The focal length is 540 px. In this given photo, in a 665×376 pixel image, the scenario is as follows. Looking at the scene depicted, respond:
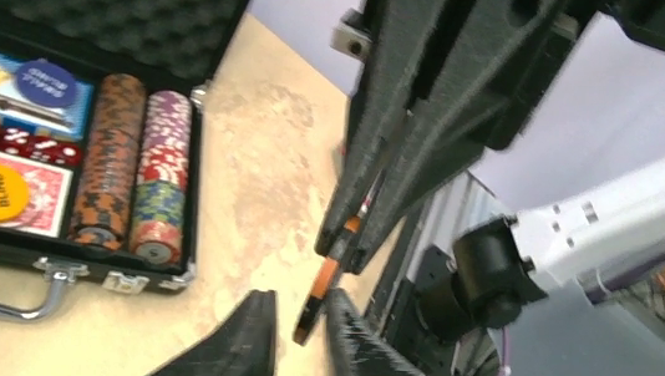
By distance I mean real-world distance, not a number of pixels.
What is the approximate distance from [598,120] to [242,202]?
47.2 centimetres

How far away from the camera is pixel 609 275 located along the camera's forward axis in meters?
0.783

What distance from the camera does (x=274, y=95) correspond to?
669 millimetres

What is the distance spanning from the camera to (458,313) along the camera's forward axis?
1.748 ft

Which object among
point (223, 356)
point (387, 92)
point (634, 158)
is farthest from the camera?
point (634, 158)

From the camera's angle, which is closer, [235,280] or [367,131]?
[367,131]

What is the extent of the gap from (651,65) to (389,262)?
39.0cm

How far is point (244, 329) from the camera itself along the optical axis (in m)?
0.107

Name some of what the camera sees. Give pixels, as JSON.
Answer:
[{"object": "orange chip", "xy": [320, 299]}]

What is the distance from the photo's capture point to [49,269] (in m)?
0.362

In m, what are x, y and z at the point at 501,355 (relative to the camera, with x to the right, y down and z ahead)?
(0.194, 0.192, 0.607)

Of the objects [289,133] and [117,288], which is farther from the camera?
[289,133]

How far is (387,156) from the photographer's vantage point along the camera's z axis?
144mm

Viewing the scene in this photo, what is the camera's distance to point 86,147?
0.444m

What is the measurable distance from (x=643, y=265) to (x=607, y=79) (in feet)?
0.873

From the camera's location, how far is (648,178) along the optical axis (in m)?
0.432

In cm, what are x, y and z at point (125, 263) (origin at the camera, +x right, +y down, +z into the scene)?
(-15.3, 5.6, 39.1)

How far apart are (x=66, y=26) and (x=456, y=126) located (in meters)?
0.433
